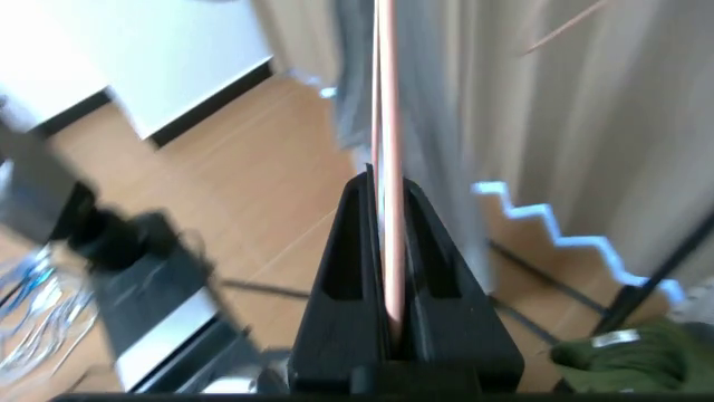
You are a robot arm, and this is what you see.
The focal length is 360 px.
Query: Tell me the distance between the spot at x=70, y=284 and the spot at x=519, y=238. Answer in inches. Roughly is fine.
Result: 68 inches.
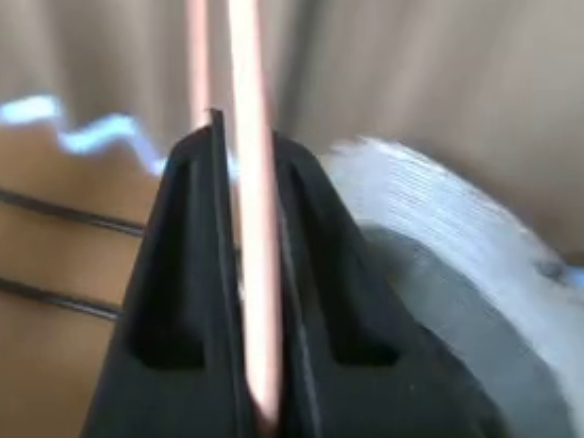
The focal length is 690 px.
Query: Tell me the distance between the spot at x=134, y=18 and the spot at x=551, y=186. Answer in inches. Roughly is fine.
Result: 27 inches.
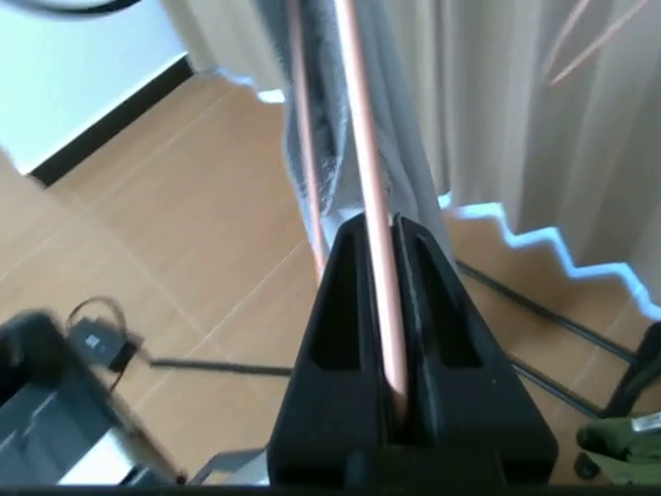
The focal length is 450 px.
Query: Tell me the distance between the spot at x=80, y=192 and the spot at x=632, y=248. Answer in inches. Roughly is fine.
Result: 70 inches.
